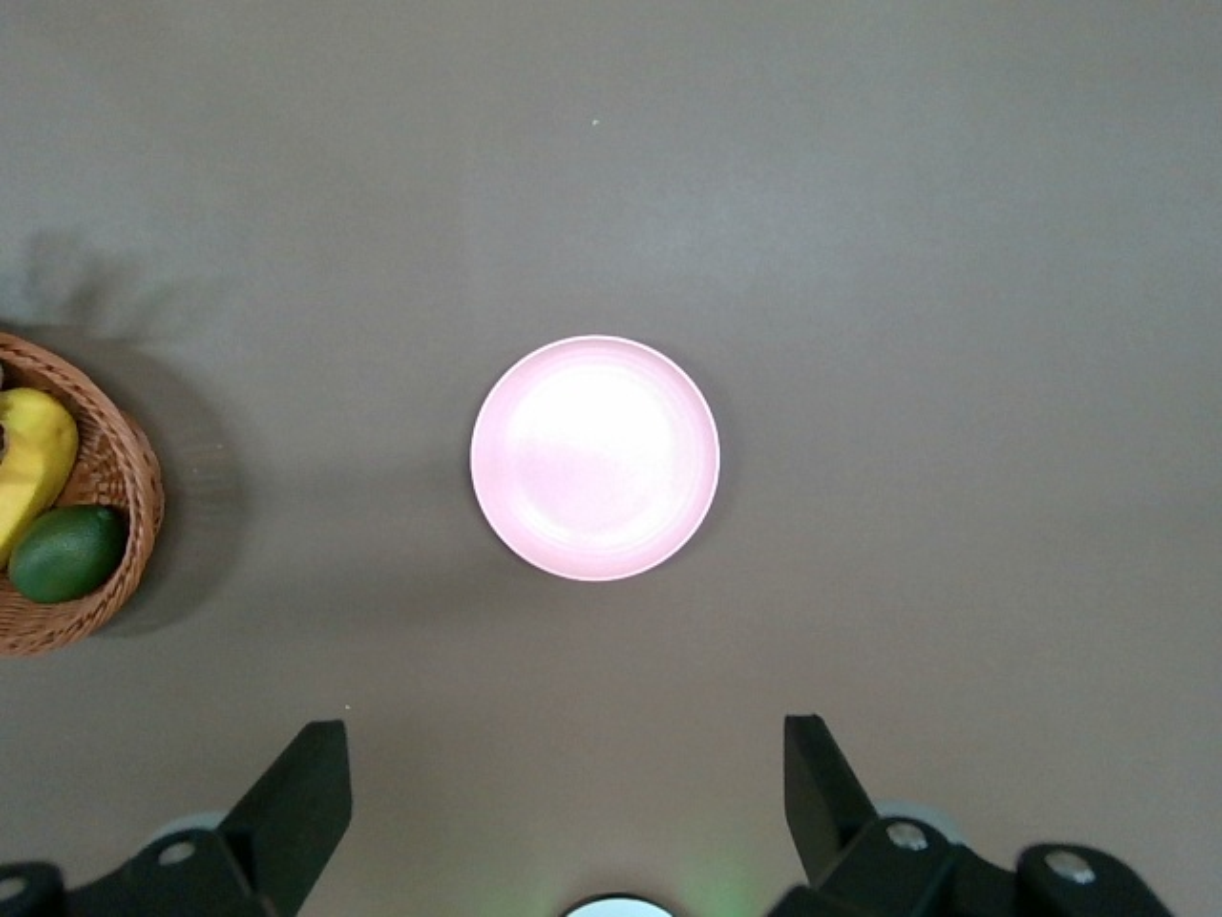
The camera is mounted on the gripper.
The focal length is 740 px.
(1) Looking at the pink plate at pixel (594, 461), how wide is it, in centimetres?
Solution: ~19.8 cm
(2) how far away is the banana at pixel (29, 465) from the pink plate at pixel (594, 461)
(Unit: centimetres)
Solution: ~41.9 cm
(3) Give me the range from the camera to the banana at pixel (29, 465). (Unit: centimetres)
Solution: ~53.8 cm
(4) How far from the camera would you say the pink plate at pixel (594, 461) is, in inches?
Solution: ~23.6 in
